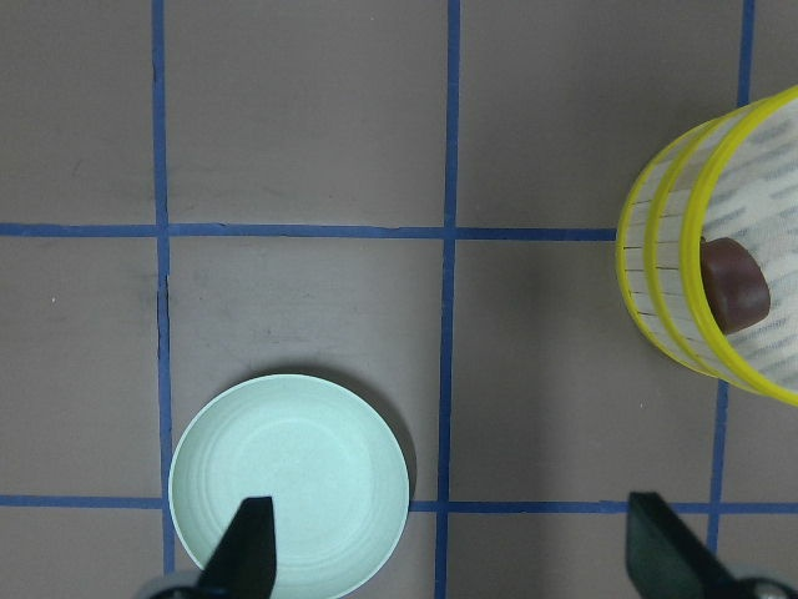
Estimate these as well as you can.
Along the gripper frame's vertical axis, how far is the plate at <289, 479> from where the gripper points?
down: 14 cm

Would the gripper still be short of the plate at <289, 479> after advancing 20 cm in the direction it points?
yes

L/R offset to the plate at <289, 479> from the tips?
left: 11 cm

